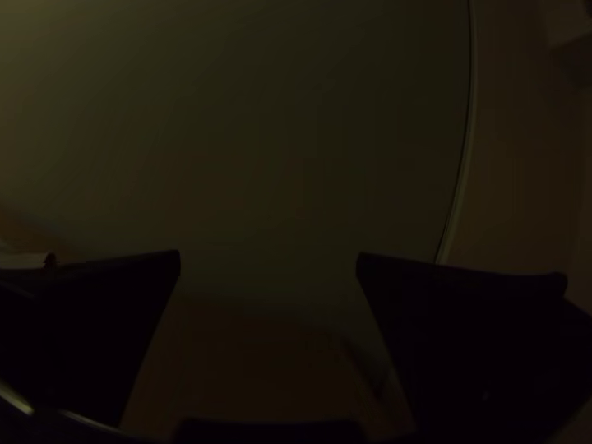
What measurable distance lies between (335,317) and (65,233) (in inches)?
26.93

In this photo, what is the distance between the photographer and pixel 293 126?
1.921 ft

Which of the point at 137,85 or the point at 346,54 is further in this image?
the point at 346,54

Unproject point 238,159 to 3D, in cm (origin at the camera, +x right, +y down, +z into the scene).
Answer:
(-12.0, -12.9, 57.1)

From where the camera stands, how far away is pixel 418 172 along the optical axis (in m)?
0.659

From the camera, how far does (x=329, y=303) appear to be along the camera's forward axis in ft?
2.134

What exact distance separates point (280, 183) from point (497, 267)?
0.700 m

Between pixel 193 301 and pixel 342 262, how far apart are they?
33.7cm

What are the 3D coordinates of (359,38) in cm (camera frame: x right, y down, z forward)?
(17.3, -45.3, 58.9)

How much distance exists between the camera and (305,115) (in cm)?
58.8

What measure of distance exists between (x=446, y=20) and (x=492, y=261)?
75.4 centimetres

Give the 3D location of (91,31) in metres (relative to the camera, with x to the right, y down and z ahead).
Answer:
(-0.515, -0.473, 0.451)

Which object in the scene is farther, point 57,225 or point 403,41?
point 403,41

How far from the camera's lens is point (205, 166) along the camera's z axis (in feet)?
1.833

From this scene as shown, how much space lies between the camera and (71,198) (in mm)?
503

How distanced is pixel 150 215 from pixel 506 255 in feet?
3.246

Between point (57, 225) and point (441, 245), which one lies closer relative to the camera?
point (57, 225)

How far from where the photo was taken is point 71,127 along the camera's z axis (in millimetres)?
481

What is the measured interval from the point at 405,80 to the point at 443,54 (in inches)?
7.71

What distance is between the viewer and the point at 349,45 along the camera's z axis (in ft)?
1.923

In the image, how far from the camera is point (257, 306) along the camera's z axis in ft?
2.022
